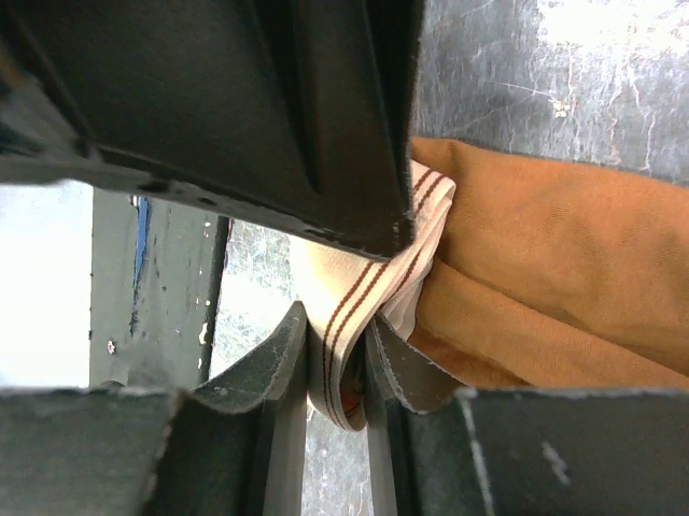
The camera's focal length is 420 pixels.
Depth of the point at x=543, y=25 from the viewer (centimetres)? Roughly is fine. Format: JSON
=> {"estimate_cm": 12}
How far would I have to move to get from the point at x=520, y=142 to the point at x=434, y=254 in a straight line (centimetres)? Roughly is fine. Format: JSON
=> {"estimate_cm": 4}
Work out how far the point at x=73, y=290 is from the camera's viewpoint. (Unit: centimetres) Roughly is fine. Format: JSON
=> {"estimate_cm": 29}
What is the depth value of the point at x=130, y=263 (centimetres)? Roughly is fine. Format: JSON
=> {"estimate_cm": 25}
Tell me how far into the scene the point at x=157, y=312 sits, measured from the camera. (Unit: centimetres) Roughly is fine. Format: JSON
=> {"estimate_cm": 24}
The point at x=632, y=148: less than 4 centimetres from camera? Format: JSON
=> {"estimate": false}
